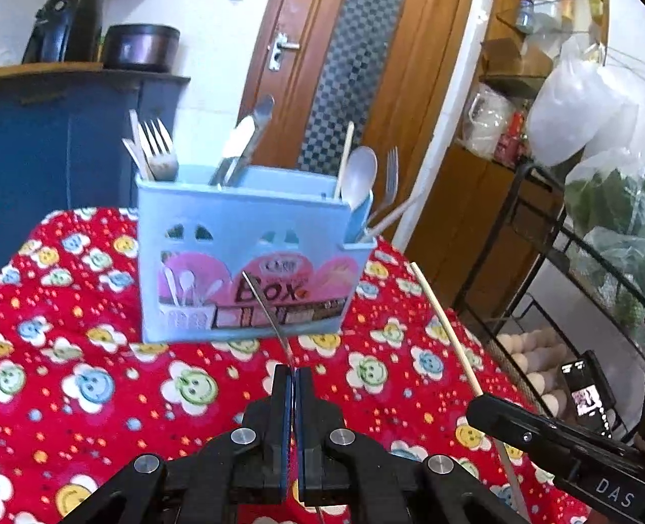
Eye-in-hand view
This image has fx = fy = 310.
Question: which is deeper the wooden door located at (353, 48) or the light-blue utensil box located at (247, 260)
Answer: the wooden door

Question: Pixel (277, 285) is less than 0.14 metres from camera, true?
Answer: no

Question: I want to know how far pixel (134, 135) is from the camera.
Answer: 0.16 metres

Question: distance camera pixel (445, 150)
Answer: 1.26 metres

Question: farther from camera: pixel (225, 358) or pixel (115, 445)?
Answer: pixel (225, 358)

